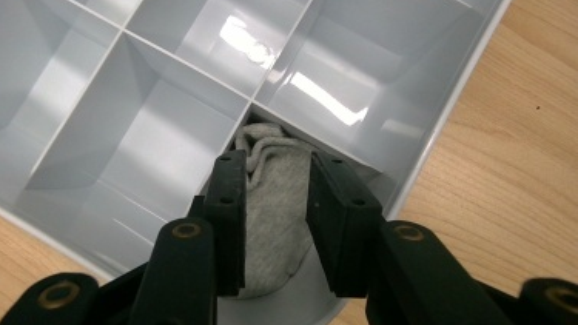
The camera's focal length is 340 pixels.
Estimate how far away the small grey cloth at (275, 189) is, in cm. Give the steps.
Actual span: about 7.0 cm
Edge pixels: (274, 125), (278, 288)
Apparent span = sqrt((278 - 274)^2 + (288 - 125)^2) = 163 px
Depth = focal length * actual span / apparent span = 340 * 7.0 / 163 = 14.6 cm
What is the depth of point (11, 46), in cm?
16.5
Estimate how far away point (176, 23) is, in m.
0.176
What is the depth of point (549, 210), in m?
0.184
